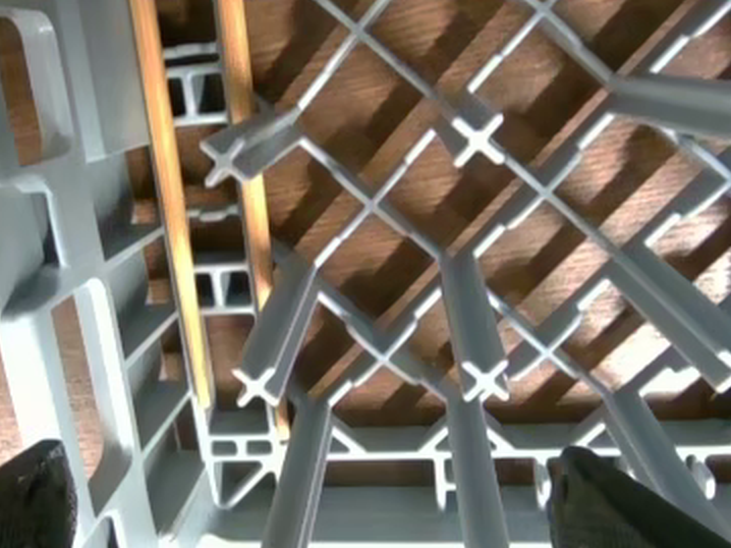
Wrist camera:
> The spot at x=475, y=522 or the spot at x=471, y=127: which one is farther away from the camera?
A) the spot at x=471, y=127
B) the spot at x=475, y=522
B
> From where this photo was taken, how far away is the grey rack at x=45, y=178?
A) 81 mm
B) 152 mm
B
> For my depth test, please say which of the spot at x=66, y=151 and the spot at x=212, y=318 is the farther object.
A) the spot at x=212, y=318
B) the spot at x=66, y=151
A
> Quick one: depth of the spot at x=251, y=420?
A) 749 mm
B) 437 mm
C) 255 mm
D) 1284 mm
C
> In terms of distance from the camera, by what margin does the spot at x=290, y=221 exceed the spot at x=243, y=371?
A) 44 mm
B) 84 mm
B
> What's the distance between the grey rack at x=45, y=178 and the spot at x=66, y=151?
13 mm.
